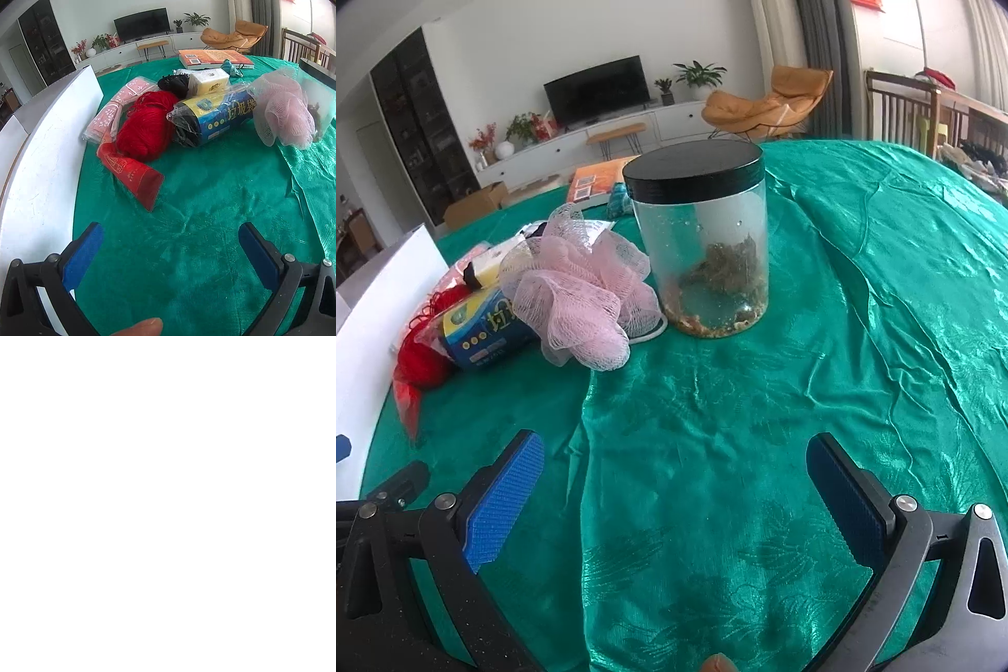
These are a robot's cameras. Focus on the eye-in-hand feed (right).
Question: Checking: how far is point (709, 121) from my camera right now (millimetres)? No need to be exact. Leave out the unit.
Answer: 1701

Question: In this picture, how far from the camera is the black lid at (695, 170) (millimetres)? No need to be exact. Leave out the unit.
Answer: 144

Question: For this image, determine the depth of point (645, 123). (in millimetres) No need to be exact. Leave out the unit.
Answer: 2270

Question: What's the distance from my viewpoint to point (485, 177) (millimetres)? No need to be exact. Leave out the unit.
Answer: 2428

Question: Are the camera and point (499, 321) separated by more than 280 mm? Answer yes or no.
Answer: No.

Question: How far from the camera would you say point (772, 146) is (millimetres)? No need to be exact. Leave out the unit.
Answer: 515

